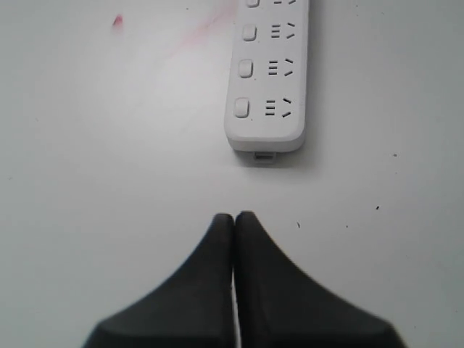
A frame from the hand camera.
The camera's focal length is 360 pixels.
1. Lateral offset, tool tip to the power strip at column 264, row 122 (m)?
0.028 m right
2. Tell me how far into the scene the power strip sits, measured from the camera. (in m)
0.308 m
